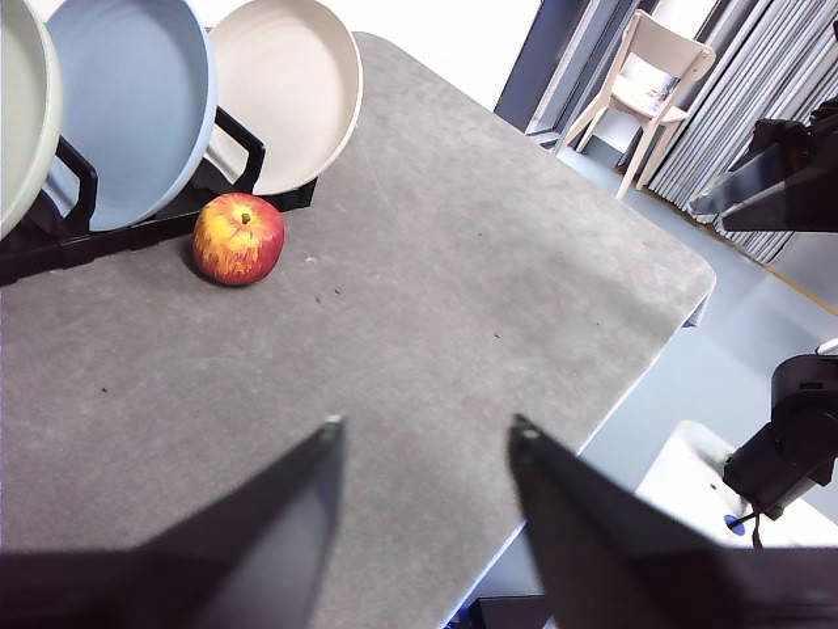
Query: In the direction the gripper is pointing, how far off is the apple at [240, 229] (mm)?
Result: About 350 mm
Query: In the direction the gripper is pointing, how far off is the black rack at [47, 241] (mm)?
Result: About 322 mm
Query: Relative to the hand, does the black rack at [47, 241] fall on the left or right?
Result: Left
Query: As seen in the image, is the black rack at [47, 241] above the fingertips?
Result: Yes
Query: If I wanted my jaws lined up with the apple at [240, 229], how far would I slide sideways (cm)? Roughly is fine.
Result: Left by 15 cm
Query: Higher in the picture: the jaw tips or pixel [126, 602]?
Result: The jaw tips
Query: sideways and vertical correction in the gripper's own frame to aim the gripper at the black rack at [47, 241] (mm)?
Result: Left by 284 mm, down by 33 mm
